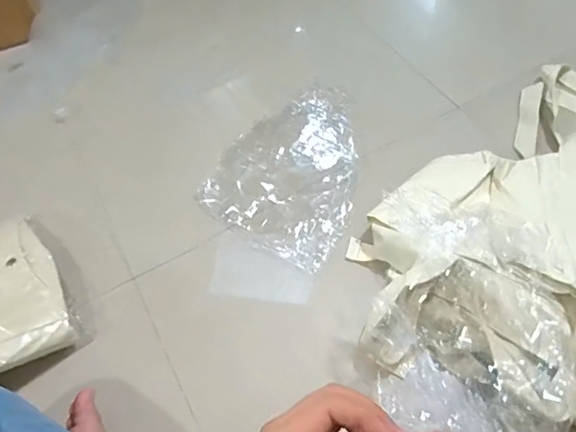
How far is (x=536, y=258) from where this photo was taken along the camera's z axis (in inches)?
23.01

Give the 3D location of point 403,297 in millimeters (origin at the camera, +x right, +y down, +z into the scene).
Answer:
(142, 100, 604)

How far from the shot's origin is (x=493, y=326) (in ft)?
1.86

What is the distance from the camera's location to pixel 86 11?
114.2 cm

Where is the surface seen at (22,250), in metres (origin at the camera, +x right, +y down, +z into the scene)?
(-0.378, 0.049, 0.700)

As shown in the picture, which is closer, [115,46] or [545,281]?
[545,281]

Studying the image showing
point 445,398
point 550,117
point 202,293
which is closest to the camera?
point 445,398

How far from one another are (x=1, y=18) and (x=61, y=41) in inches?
4.55

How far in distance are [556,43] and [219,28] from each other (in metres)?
0.84

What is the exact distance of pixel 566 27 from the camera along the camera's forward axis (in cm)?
120.8

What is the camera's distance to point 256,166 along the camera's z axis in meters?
0.77

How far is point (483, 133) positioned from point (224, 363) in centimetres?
54.7

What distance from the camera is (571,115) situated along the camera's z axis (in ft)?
2.63

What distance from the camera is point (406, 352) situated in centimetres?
59.8

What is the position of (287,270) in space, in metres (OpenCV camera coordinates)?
(-0.001, 0.077, 0.702)

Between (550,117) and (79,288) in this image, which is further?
(550,117)

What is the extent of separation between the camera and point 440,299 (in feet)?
1.94

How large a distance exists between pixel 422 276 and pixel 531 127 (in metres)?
0.36

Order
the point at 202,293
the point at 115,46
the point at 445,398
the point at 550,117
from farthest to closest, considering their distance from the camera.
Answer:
the point at 115,46, the point at 550,117, the point at 202,293, the point at 445,398

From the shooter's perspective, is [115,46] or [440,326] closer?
[440,326]

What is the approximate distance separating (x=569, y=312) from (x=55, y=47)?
106.5 cm

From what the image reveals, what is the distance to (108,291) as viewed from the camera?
2.308 feet

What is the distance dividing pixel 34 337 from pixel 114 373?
0.11 metres
